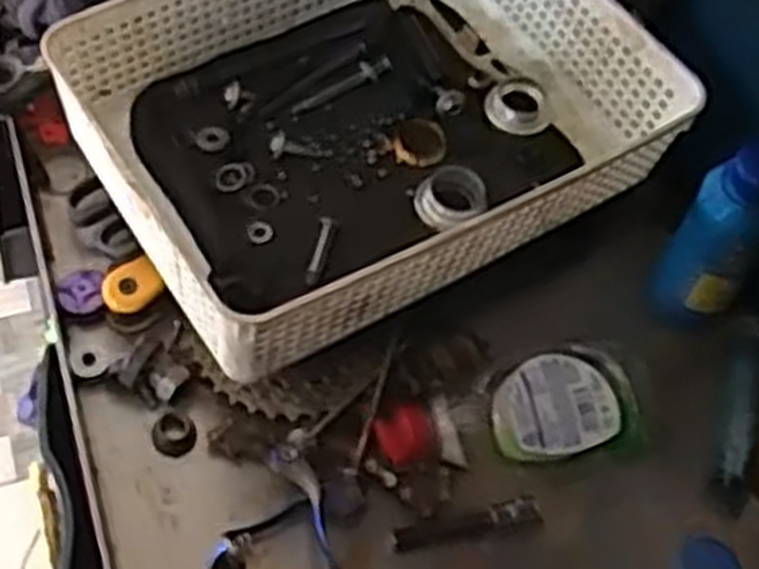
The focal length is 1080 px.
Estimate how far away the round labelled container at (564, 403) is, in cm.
62.6
